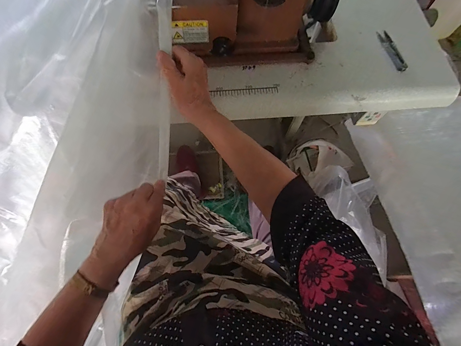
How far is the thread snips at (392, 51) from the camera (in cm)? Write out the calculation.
Edges: (377, 31), (403, 71)
True size ≈ 9.3 cm
Size in pixels = sqrt((403 - 377)^2 + (71 - 31)^2) = 48 px
Focal length ≈ 240 px
Distance = focal length * true size / size in pixels = 240 * 9.3 / 48 = 46.5 cm
